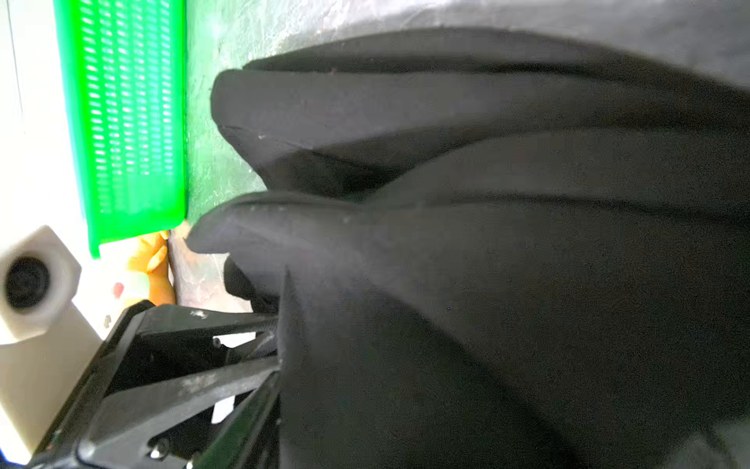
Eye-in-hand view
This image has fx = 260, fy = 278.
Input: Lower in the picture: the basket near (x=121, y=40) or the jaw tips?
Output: the jaw tips
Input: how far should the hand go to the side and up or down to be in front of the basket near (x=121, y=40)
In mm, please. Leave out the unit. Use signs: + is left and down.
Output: [231, -131]
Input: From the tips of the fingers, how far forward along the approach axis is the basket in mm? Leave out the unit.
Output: 237
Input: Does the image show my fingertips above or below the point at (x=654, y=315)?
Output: below
